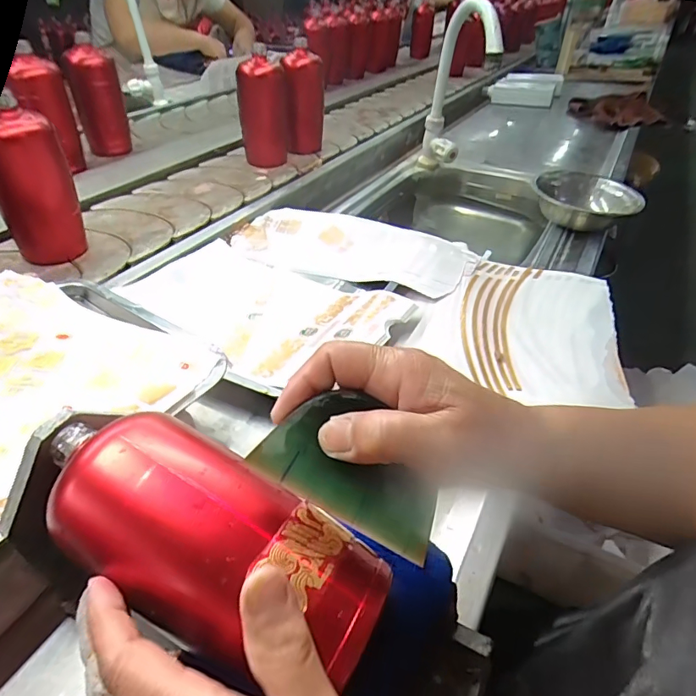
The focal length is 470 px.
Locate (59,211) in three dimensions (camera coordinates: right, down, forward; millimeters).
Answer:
(-358, -170, 588)

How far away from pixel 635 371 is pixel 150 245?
94.1 cm

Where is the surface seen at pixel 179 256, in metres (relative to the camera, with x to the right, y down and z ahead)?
(-0.224, -0.122, 0.631)

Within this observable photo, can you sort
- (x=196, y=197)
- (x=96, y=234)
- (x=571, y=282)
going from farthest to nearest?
1. (x=196, y=197)
2. (x=96, y=234)
3. (x=571, y=282)

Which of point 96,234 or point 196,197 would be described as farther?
point 196,197

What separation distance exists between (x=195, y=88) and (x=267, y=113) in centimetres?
77.2

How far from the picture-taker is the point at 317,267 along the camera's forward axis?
0.689m

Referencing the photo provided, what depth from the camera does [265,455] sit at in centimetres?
21.7

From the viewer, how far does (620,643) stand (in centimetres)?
23.5

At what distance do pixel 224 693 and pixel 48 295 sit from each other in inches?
17.48

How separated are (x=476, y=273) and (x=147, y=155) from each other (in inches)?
30.05

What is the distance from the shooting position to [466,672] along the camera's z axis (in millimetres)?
266

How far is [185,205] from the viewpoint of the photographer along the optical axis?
29.91 inches

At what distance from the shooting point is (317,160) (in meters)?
0.934

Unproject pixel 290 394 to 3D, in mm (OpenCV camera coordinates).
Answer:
(-27, 22, 223)

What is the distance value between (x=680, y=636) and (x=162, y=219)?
2.445 ft

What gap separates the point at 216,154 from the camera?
0.964 m

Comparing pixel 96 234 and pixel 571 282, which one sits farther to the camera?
pixel 96 234

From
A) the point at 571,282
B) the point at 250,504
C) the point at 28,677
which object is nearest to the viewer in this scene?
the point at 250,504

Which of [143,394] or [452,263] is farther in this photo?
[452,263]

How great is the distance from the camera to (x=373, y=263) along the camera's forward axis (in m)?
0.675

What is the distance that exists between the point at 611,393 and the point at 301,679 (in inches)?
15.83

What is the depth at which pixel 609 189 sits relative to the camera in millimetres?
774
